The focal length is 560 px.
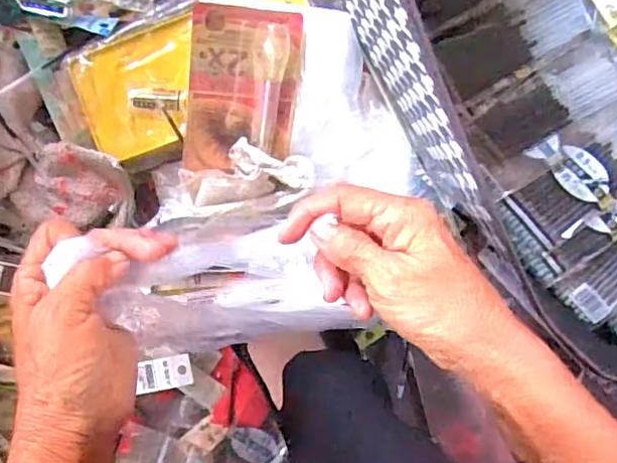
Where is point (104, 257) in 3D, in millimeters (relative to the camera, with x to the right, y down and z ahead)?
(-104, 13, 277)

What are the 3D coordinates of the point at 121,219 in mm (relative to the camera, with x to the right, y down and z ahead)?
(-162, -10, 473)

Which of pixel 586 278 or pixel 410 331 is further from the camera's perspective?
pixel 586 278

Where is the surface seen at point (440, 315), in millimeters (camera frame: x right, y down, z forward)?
(60, 39, 266)

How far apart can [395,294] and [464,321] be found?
3.3cm

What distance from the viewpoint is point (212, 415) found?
0.496 metres

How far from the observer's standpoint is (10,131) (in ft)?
1.559

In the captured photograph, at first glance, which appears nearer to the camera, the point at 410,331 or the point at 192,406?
the point at 410,331

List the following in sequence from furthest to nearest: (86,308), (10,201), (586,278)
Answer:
(10,201) → (586,278) → (86,308)

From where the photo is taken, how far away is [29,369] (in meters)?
0.251

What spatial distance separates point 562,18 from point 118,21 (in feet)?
1.154

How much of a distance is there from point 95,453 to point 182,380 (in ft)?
0.664

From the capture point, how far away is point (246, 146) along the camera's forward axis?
44.4 cm

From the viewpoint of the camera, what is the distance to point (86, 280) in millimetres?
264

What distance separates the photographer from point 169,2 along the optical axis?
0.470 meters

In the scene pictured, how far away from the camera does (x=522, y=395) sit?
26.7cm

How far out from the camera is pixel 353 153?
0.482 metres

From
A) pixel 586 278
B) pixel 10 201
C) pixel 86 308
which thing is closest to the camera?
pixel 86 308

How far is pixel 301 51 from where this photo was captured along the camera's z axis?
1.480 ft

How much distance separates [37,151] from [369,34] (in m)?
0.301

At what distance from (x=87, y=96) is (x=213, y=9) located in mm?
130

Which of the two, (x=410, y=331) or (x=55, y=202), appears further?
(x=55, y=202)

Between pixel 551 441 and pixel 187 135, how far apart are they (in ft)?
1.096
